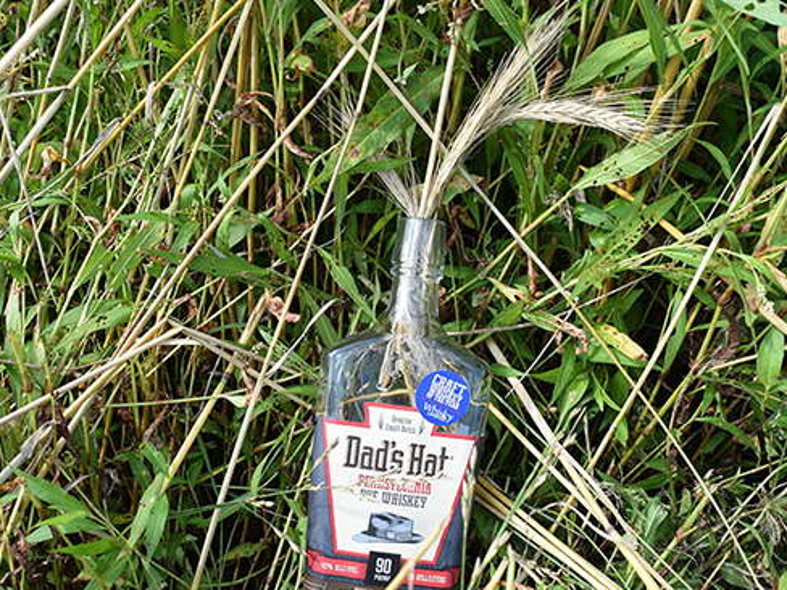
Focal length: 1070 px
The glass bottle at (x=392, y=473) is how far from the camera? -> 0.627 meters.
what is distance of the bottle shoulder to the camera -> 0.634 meters.
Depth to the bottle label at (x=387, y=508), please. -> 0.631 meters.
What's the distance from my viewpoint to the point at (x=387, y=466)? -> 0.627 meters.
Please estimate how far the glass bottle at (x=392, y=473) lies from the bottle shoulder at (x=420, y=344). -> 0.077 meters.
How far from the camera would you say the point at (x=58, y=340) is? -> 0.615 meters.
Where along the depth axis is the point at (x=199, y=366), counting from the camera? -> 0.660 meters.
